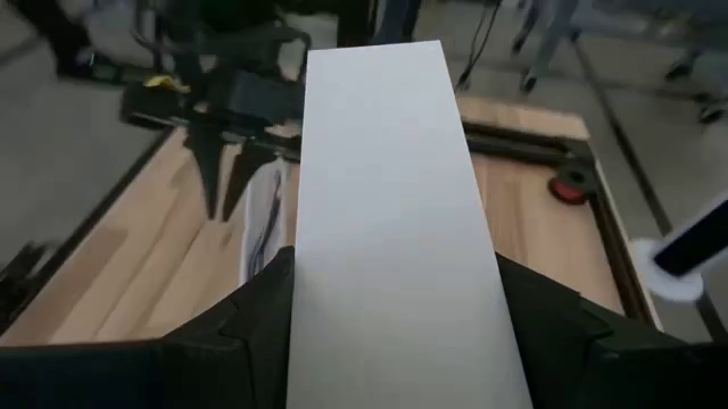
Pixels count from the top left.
How much farther into the scene does the spot at (x=263, y=90) lie than the spot at (x=454, y=216)? A rough figure will do.
Answer: 8 inches
what is distance of the spot at (x=127, y=107) to the camera
A rough figure will do.
Answer: 11 inches
What's the distance between the spot at (x=572, y=236) and the spot at (x=388, y=120)? A rough figure will do.
Answer: 22 inches
The spot at (x=388, y=120) — depth? A rough figure will do.
Answer: 5 inches
How far does the camera sit from the spot at (x=557, y=389)? A rough figure will do.
Answer: 3 inches
The spot at (x=572, y=236) is it farther from camera than the spot at (x=615, y=127)?
Answer: no
Give an estimate of the distance between the spot at (x=263, y=90) and the spot at (x=454, y=216). A rough figure will do.
Answer: 10 inches
